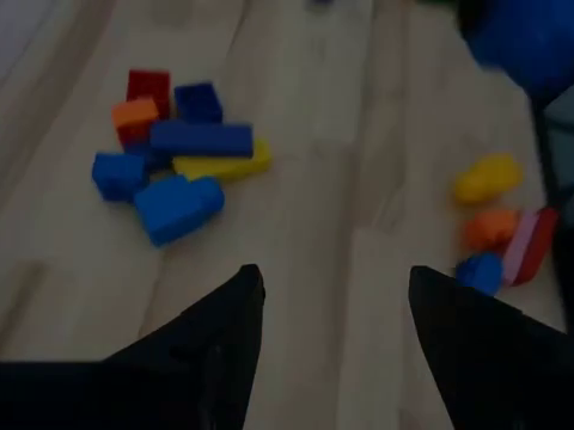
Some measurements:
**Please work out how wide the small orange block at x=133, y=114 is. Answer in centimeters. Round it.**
~3cm

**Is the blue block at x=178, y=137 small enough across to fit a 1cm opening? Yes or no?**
No

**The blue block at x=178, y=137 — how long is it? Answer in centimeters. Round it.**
~8cm

